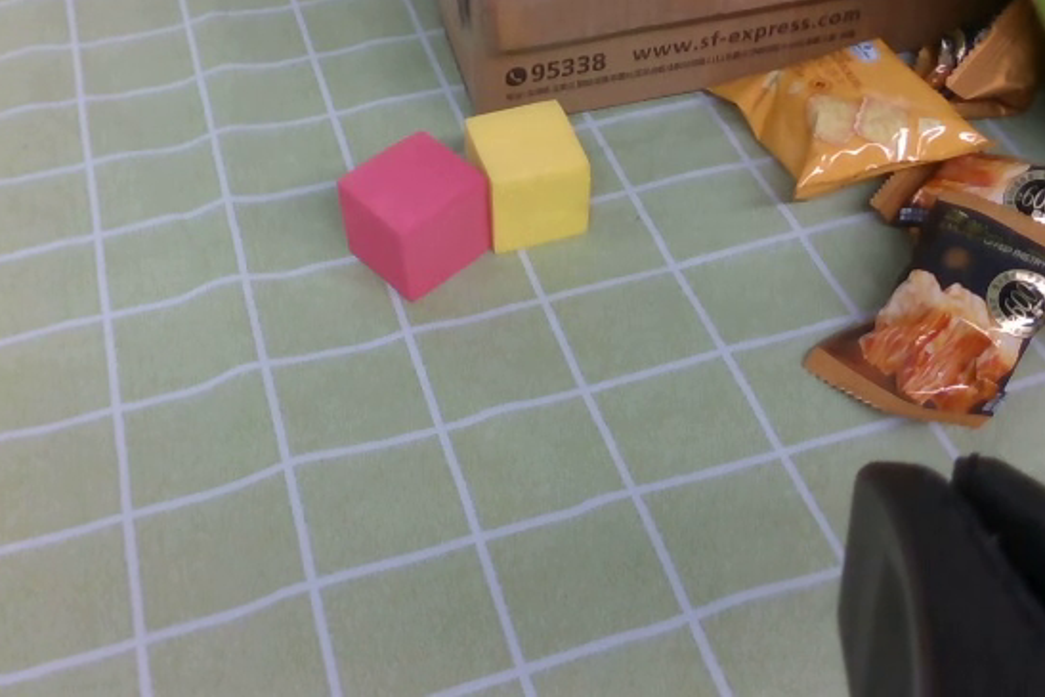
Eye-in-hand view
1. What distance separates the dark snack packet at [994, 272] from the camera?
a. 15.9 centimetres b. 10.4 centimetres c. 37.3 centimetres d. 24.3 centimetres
c
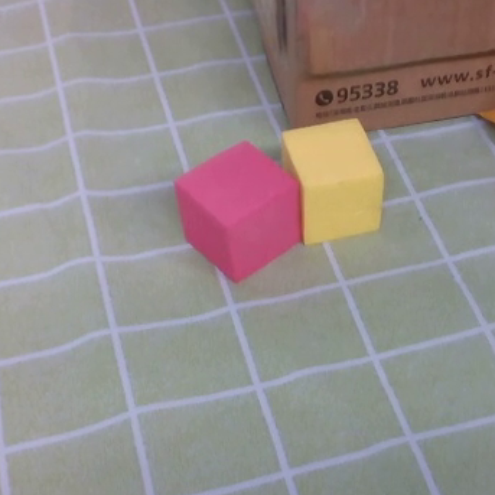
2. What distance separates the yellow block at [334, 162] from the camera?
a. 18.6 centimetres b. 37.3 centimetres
b
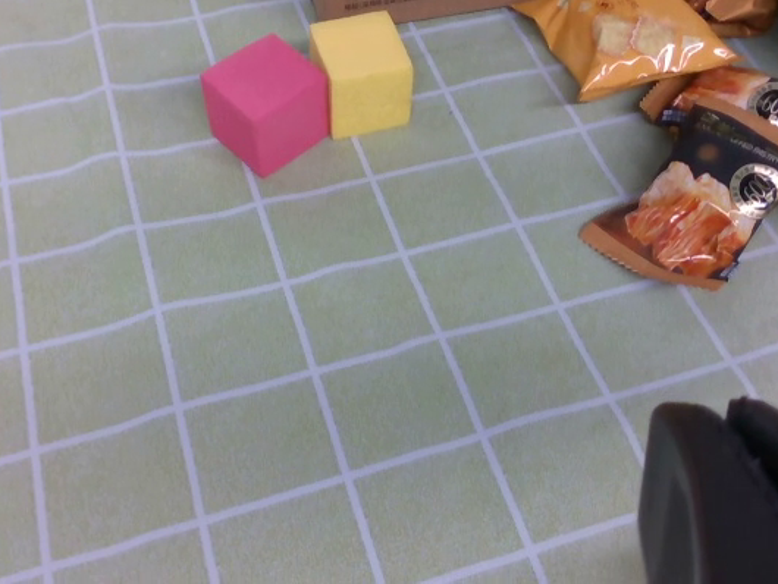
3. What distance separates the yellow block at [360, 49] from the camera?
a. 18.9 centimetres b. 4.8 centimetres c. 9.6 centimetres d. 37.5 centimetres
d
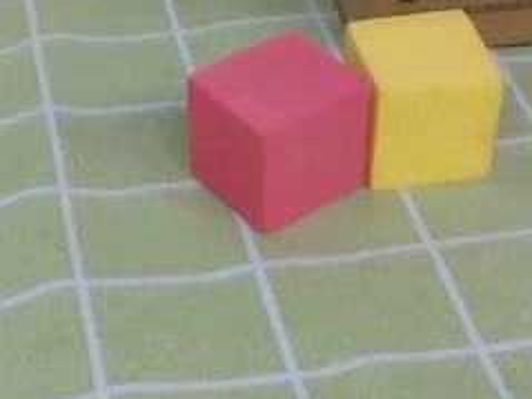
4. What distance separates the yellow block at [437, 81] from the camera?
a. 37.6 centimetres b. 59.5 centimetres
a
